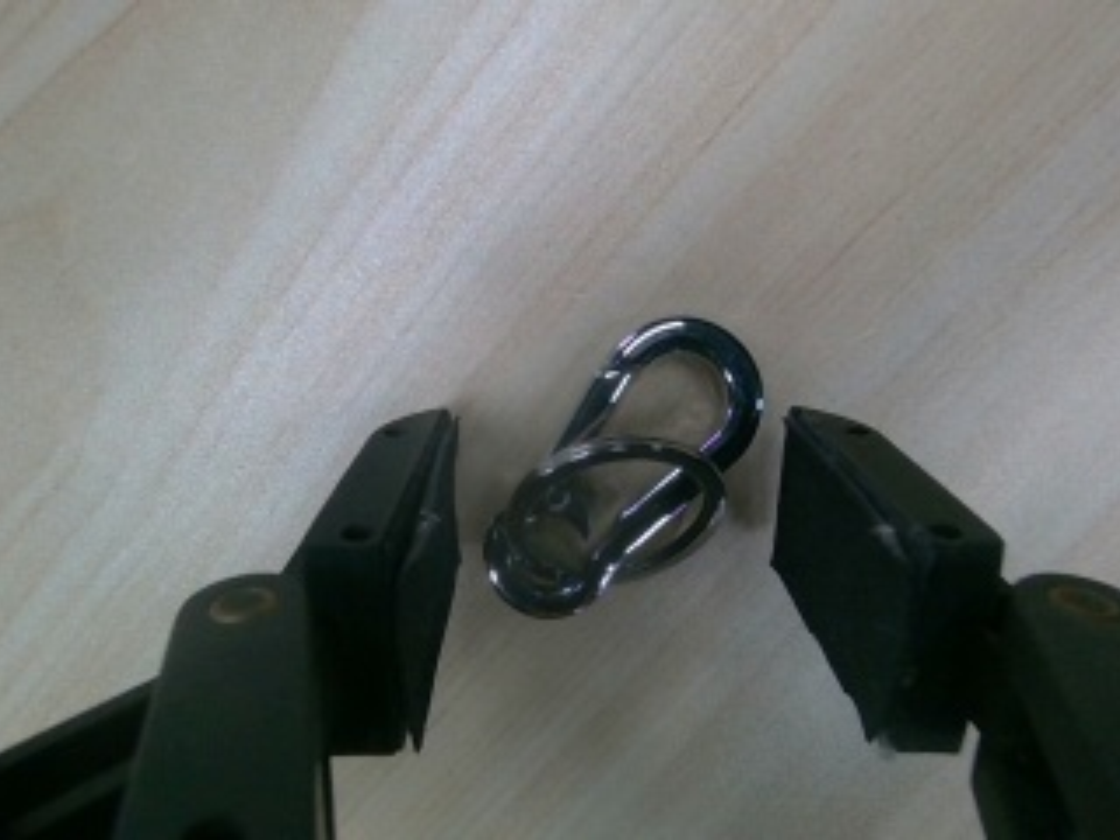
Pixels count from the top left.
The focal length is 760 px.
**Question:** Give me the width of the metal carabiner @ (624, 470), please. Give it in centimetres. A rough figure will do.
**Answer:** I'd say 2 centimetres.

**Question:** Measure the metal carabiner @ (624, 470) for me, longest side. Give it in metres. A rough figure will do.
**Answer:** Roughly 0.05 metres at its longest.

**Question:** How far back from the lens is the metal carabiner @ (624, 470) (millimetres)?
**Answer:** It's about 97 millimetres away.

